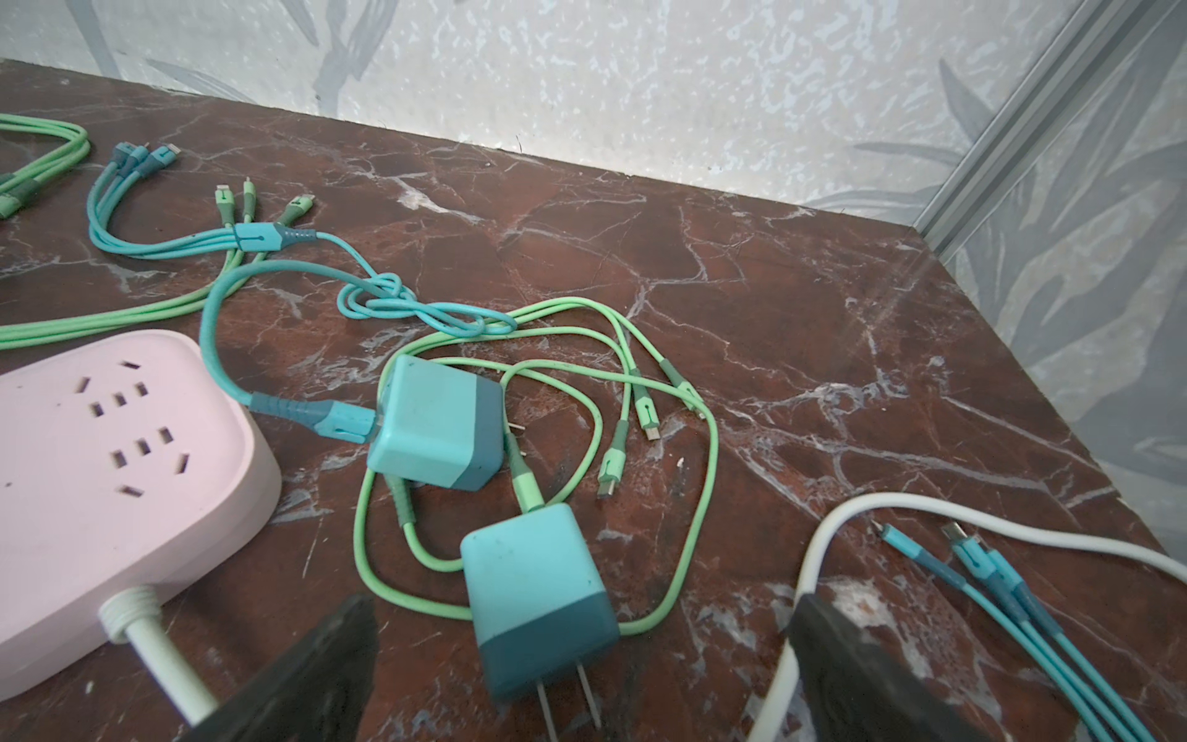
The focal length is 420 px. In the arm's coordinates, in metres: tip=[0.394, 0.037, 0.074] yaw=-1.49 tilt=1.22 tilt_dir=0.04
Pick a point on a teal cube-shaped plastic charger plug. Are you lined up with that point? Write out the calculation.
Teal cube-shaped plastic charger plug: at (539, 597)
Where the gripper would land, going straight down: (558, 651)
Error right in the image: about -0.006 m
Error up in the image: about 0.014 m
Image right, in the arm's axes = (cos(yaw), sin(yaw)) = (cos(-1.49), sin(-1.49)) = (0.081, -0.997)
Image up, in the arm's axes = (-sin(yaw), cos(yaw)) = (0.997, 0.081)
Move = error right * image right + error up * image up = -0.006 * (0.081, -0.997) + 0.014 * (0.997, 0.081) = (0.013, 0.007) m
Goal = tip + move = (0.394, 0.037) + (0.013, 0.007) = (0.407, 0.044) m
Length of the move = sqrt(0.013^2 + 0.007^2) = 0.015 m
Lined up (within 0.02 m)? 0.015 < 0.02, so yes
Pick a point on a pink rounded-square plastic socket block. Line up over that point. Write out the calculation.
Pink rounded-square plastic socket block: at (123, 443)
Where the gripper would land, going straight down: (558, 651)
Error right in the image: about -0.148 m
Error up in the image: about 0.053 m
Image right, in the arm's axes = (cos(yaw), sin(yaw)) = (cos(-1.49), sin(-1.49)) = (0.081, -0.997)
Image up, in the arm's axes = (-sin(yaw), cos(yaw)) = (0.997, 0.081)
Move = error right * image right + error up * image up = -0.148 * (0.081, -0.997) + 0.053 * (0.997, 0.081) = (0.041, 0.152) m
Goal = tip + move = (0.394, 0.037) + (0.041, 0.152) = (0.435, 0.189) m
Length of the move = sqrt(0.041^2 + 0.152^2) = 0.157 m
Already lined up (within 0.02 m)? 0.157 >= 0.02, so no
